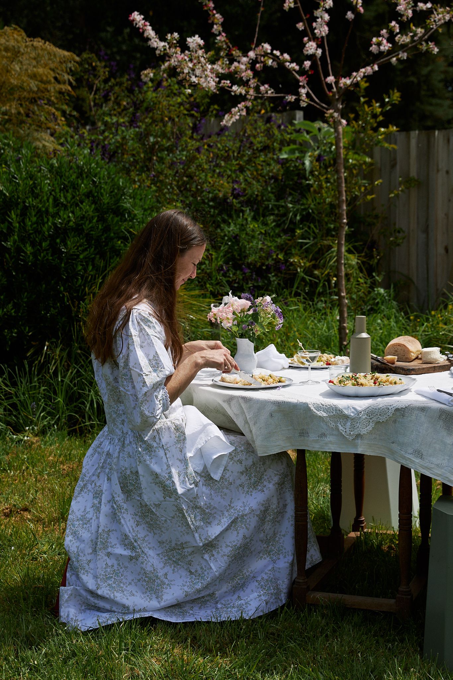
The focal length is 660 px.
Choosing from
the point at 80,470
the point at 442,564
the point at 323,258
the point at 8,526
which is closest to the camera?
the point at 442,564

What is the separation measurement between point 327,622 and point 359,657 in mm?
252

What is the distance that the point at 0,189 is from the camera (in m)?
4.62

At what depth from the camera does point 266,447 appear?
2.43 meters

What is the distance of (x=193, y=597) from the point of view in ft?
8.18

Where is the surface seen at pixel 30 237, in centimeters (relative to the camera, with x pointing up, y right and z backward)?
(72, -137, -459)

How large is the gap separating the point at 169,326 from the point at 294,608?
3.92 ft

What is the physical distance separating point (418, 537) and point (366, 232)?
405 centimetres

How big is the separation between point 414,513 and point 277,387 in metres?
1.33

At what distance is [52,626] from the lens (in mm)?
2447

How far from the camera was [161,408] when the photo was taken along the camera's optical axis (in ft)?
7.76

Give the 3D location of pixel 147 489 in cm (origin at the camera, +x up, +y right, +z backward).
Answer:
(-56, -29, -244)

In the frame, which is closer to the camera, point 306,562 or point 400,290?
point 306,562

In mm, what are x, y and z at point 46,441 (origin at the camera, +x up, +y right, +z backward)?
(-677, -1196, -4371)

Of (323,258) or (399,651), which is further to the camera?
(323,258)

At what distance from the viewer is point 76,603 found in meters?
2.52

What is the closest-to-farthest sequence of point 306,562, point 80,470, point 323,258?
point 306,562
point 80,470
point 323,258

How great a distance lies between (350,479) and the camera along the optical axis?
11.0 ft

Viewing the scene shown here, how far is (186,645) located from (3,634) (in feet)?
2.23

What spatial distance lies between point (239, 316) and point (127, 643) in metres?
1.35

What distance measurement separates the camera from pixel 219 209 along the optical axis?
21.3 ft

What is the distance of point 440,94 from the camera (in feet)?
36.4

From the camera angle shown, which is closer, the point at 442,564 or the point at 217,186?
the point at 442,564
